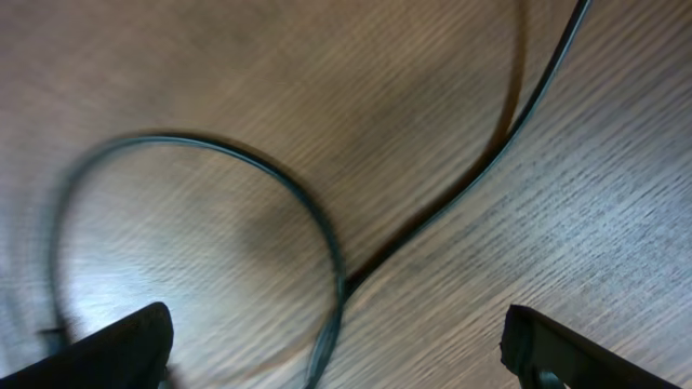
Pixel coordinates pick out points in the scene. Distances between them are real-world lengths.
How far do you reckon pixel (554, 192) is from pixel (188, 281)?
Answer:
~5 in.
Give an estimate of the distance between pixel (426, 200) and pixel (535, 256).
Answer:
~2 in.
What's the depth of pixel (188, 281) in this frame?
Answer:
~5 in.
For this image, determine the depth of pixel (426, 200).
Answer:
~5 in.
